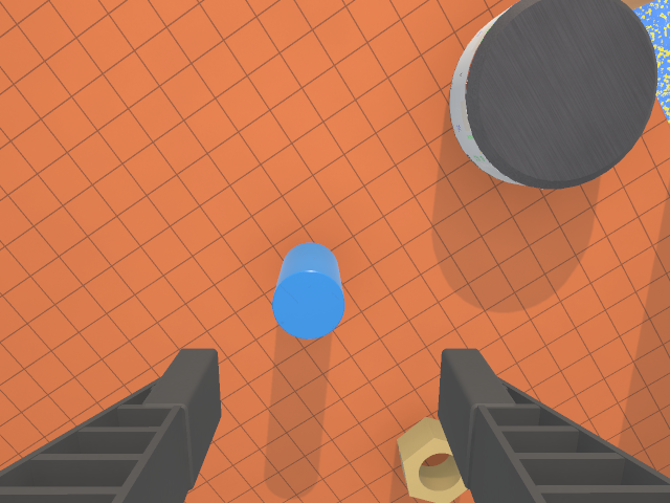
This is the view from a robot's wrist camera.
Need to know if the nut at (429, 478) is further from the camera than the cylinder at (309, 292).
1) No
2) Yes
2)
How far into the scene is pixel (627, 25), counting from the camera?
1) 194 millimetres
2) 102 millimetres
1)
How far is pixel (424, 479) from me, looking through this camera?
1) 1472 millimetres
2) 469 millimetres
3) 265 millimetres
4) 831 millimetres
3)
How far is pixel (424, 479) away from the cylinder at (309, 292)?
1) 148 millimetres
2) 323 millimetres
1)
